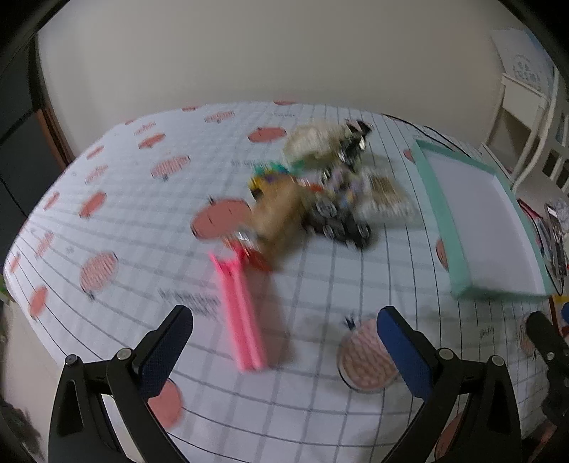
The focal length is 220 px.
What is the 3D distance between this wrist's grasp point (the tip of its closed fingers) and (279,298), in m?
0.078

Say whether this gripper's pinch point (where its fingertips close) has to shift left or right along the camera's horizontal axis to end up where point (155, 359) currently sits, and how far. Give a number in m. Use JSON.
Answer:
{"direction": "left", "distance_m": 0.050}

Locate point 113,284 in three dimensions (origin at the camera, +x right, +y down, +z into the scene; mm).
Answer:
(-217, 49, 212)

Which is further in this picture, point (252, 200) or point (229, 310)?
point (252, 200)

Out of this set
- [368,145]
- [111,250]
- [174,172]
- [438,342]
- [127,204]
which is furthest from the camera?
[368,145]

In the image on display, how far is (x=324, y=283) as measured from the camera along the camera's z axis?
8.45 inches

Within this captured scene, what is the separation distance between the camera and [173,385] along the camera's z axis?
15.2 centimetres

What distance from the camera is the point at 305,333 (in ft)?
0.608

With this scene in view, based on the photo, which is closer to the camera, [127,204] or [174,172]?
[127,204]

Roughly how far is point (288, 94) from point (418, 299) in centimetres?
59.9

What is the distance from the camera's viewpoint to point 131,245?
9.74 inches

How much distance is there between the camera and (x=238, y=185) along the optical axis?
309 mm

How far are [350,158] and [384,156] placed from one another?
0.494ft

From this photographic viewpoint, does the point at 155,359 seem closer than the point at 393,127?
Yes

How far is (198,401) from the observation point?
5.73 inches

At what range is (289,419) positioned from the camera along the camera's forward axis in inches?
5.47

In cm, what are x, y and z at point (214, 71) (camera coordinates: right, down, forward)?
(-20.8, -51.3, 47.0)

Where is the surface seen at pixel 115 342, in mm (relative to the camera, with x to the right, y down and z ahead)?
(-188, 108, 169)

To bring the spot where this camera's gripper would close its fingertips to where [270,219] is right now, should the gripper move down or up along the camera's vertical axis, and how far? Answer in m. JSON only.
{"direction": "up", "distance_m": 0.061}

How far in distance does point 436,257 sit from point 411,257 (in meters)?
0.038

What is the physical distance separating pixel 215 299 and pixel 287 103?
22.24 inches

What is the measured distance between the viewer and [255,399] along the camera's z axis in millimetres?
150

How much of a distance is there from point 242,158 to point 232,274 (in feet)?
0.778

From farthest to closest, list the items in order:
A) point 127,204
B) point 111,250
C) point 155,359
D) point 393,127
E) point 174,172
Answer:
1. point 393,127
2. point 174,172
3. point 127,204
4. point 111,250
5. point 155,359

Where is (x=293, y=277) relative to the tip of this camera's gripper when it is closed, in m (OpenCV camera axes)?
(0.010, -0.002, 0.089)

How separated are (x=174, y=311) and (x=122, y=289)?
185 millimetres

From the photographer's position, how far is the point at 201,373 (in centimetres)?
16.2
